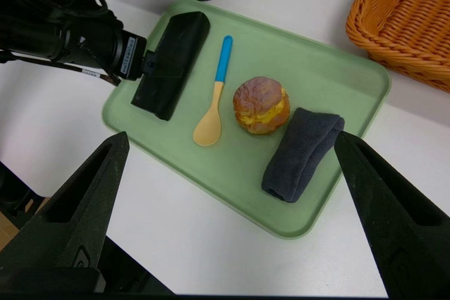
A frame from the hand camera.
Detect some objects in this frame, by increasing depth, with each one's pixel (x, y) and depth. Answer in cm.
dark gray folded towel: [308, 136]; 32.7 cm
green tray: [316, 76]; 39.1 cm
spoon with blue handle: [208, 131]; 41.1 cm

